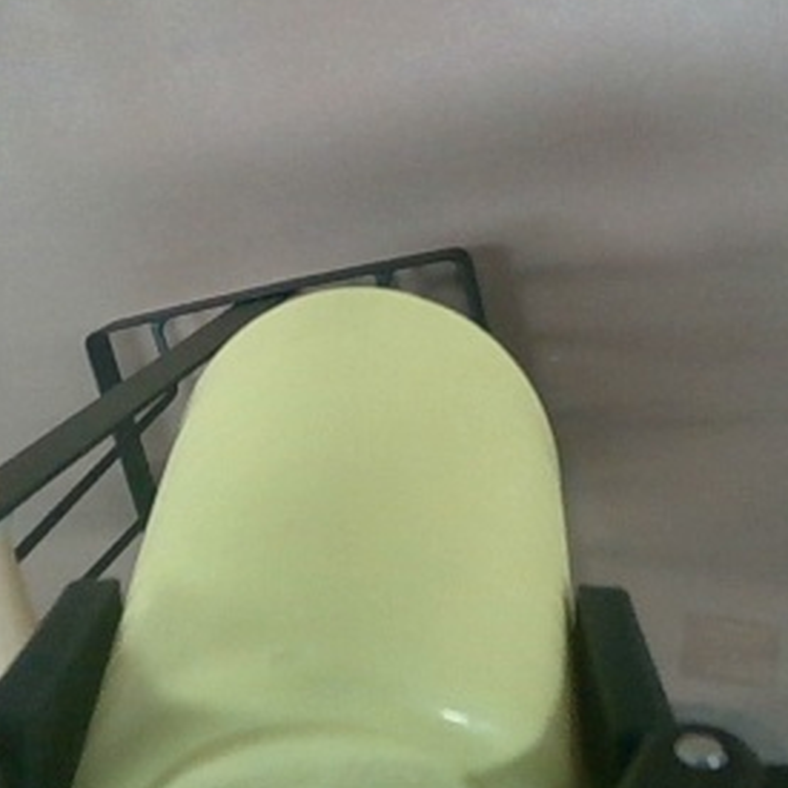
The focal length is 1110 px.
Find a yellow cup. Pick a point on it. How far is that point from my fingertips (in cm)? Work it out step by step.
Where the fingertips would meet: pixel (355, 637), depth ~ 16.4 cm
Yellow cup: pixel (336, 729), depth ~ 11.4 cm
Forward = object depth - fingertip depth = 11.4 - 16.4 = -5.0 cm
Right of the fingertips ~ 0.1 cm
Down from the fingertips ~ -0.9 cm
Distance = sqrt(forward**2 + right**2 + down**2) = sqrt((-5.0)**2 + 0.1**2 + (-0.9)**2) = 5.1 cm
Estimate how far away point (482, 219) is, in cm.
34.0
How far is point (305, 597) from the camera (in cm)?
12.6
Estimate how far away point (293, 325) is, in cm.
18.7
